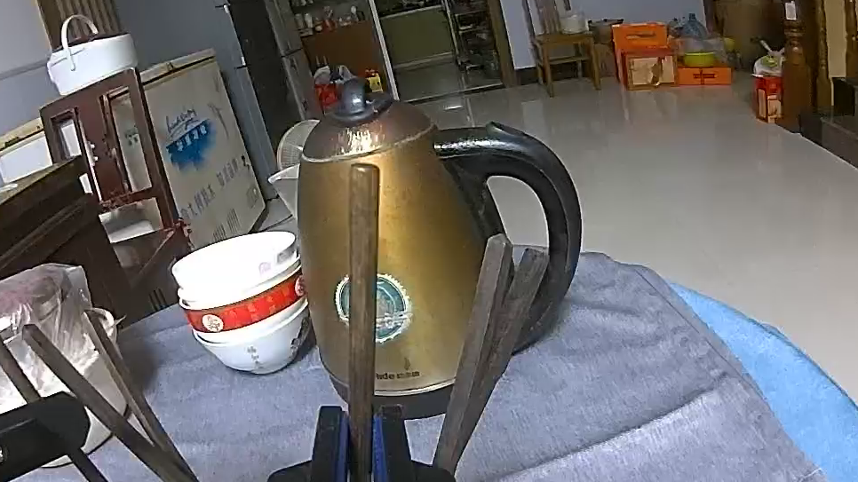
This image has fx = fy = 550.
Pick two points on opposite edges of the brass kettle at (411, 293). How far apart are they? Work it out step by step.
Physical size: about 19.9 cm
Opposite edges: (378, 400), (464, 128)
Size in pixels = sqrt((464 - 378)^2 + (400 - 128)^2) = 285 px
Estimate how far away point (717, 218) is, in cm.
165.5
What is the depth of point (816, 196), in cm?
156.2
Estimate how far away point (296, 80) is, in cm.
351.2
